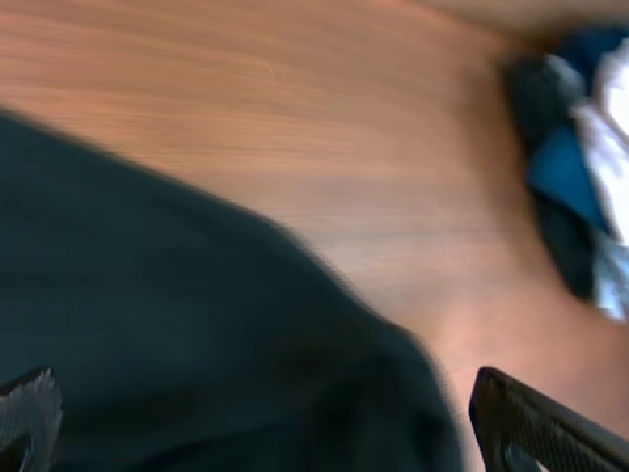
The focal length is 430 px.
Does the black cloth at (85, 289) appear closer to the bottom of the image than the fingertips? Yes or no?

No

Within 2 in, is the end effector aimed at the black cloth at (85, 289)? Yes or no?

No

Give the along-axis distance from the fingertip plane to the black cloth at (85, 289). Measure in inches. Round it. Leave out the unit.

4

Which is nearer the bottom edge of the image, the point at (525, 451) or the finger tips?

The point at (525, 451)

